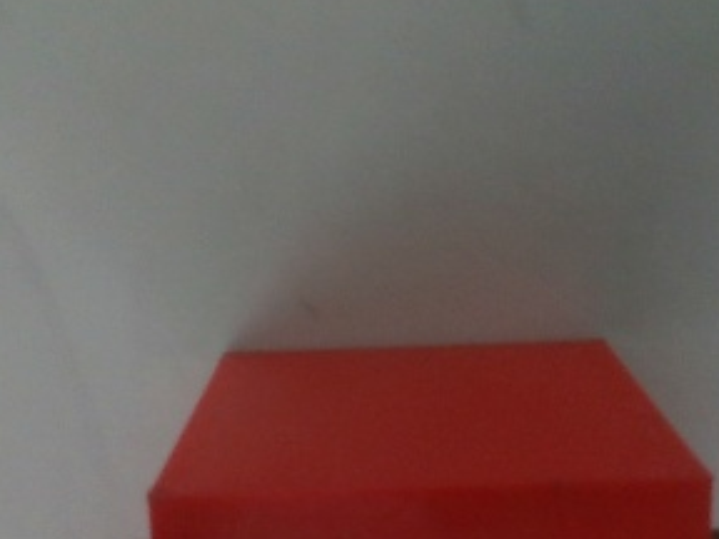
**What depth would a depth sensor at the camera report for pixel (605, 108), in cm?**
14.4 cm

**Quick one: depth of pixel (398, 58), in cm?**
14.3 cm

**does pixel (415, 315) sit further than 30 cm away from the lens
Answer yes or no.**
no

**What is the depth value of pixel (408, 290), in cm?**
14.9 cm

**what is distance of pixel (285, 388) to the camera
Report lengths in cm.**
13.6 cm

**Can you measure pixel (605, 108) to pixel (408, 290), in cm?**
3.4 cm

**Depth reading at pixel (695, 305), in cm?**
14.9 cm

